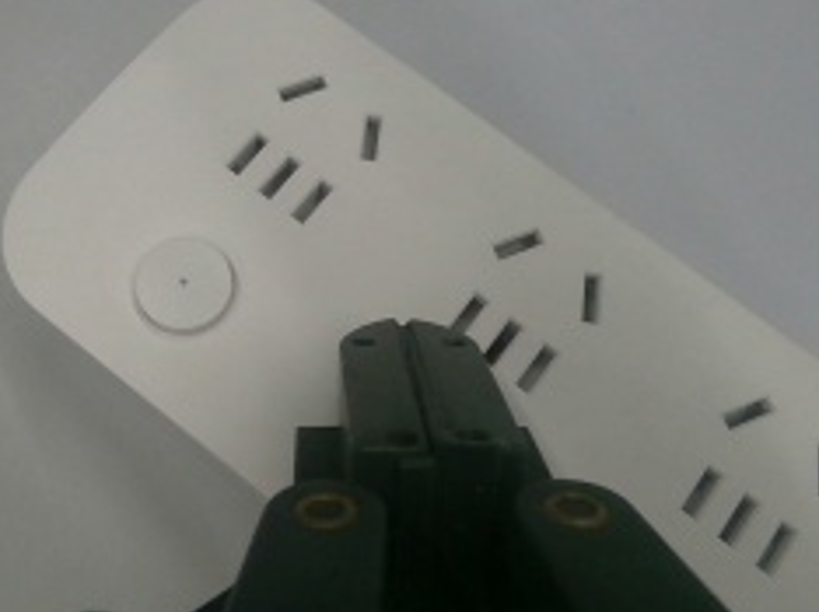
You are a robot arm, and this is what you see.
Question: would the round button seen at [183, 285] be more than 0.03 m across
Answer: no

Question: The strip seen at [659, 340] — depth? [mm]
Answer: about 115 mm

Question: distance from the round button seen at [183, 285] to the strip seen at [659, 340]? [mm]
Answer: about 72 mm

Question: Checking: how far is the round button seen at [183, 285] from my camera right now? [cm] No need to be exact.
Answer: about 11 cm

